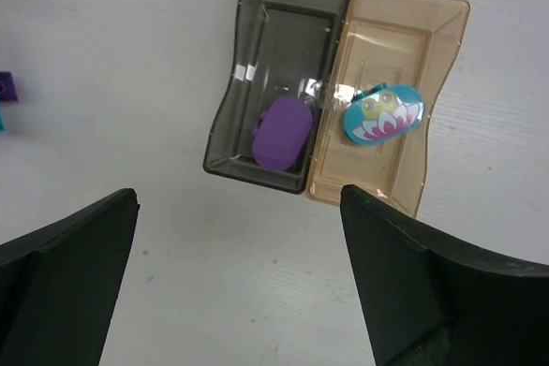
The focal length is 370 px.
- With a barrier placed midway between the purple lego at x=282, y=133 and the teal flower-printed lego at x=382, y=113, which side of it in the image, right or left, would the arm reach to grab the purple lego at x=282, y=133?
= left
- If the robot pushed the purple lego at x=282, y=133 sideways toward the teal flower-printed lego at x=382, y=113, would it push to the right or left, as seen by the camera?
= right
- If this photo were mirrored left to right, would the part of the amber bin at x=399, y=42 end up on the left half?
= yes
